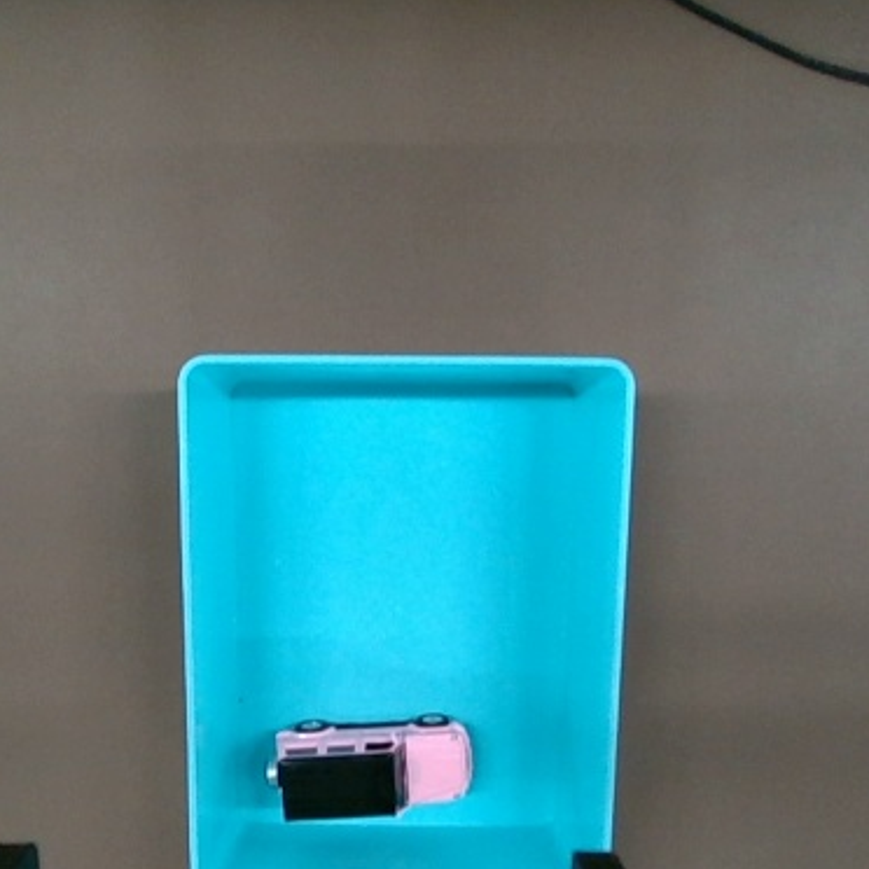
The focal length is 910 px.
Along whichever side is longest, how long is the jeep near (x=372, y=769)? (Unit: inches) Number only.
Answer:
5.1
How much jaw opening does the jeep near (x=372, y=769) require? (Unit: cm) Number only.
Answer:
5.7
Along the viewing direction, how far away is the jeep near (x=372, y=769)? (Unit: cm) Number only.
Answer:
56.3
